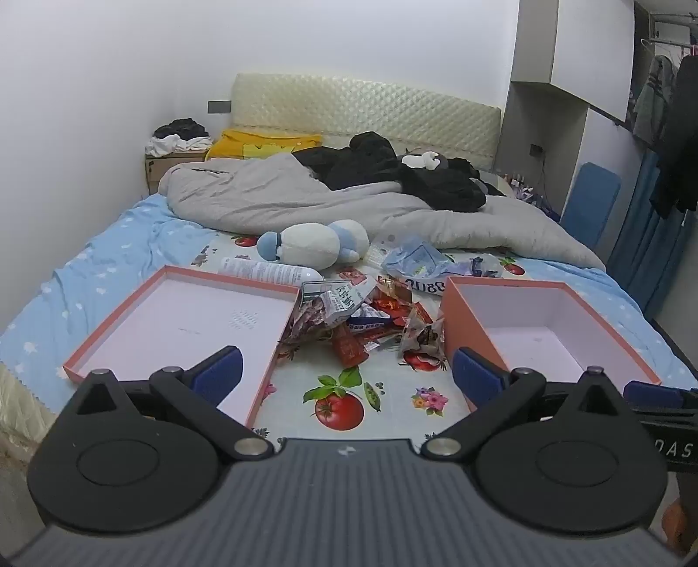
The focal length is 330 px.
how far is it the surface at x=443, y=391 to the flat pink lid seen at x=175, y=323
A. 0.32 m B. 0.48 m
B
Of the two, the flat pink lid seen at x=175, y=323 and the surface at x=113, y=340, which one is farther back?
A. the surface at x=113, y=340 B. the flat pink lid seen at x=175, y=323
B
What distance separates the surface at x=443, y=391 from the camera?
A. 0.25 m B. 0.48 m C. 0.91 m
B
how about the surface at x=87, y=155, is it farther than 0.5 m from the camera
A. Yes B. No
A
